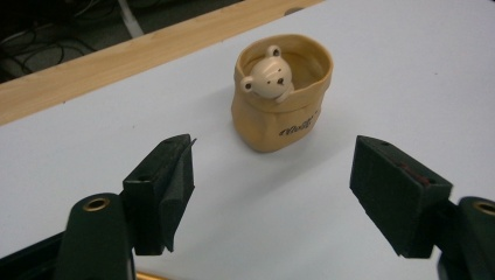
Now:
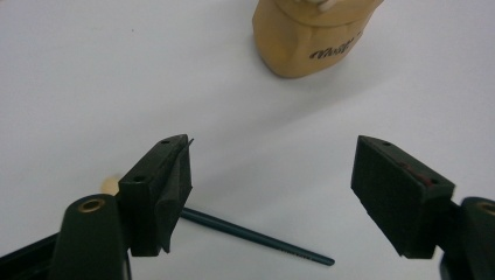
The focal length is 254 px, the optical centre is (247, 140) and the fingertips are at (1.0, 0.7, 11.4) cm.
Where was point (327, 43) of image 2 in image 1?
[291, 123]
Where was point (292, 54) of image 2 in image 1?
[264, 134]
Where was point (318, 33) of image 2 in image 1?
[280, 117]
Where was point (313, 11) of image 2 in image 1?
[272, 103]
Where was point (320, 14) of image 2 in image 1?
[278, 105]
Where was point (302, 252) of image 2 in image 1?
out of view
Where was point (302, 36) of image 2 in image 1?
[269, 120]
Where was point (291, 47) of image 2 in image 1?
[262, 129]
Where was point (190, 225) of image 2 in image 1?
out of view
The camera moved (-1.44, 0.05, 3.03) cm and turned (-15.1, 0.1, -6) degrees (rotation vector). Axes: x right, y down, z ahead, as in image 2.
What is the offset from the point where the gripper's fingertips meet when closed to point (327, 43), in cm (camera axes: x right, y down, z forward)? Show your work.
In image 1: (291, 123)
Lens distortion: small
Without the rotation = (291, 123) rotated by (15.1, -0.1, 6) degrees = (298, 58)
Shift in x = 298 - 327 = -29 px
Pixels from centre = 298 - 247 = 51 px
Depth = (focal length × move right - pixels from centre × move ahead) / shift = (254 × (-1.44) - 51 × 3.03) / (-29) = (-365.76 - 154.53) / (-29) = -520.29 / (-29) = 17.9 cm
Right of the camera = (x - centre x) × depth / focal length = (327 - 247) × 17.9 / 254 = 5.6 cm
Down from the camera = (y - centre y) × depth / focal length = (43 - 140) × 17.9 / 254 = -6.8 cm
Offset = (right, down, depth) - fingertips = (5.6, -6.8, 17.9) - (1.0, 0.7, 11.4) = (4.6, -7.5, 6.5) cm
Would closing now pinch that exact spot? no
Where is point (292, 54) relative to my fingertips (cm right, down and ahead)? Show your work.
In image 1: (264, 134)
Lens distortion: small
Without the rotation = (264, 134) rotated by (15.1, -0.1, 6) degrees = (268, 67)
Shift in x = 268 - 292 = -24 px
Pixels from centre = 268 - 247 = 21 px
Depth = (focal length × move right - pixels from centre × move ahead) / shift = (254 × (-1.44) - 21 × 3.03) / (-24) = (-365.76 - 63.63) / (-24) = -429.39 / (-24) = 17.9 cm
Right of the camera = (x - centre x) × depth / focal length = (292 - 247) × 17.9 / 254 = 3.2 cm
Down from the camera = (y - centre y) × depth / focal length = (54 - 140) × 17.9 / 254 = -6.1 cm
Offset = (right, down, depth) - fingertips = (3.2, -6.1, 17.9) - (1.0, 0.7, 11.4) = (2.2, -6.8, 6.5) cm
Would closing now pinch that exact spot? no
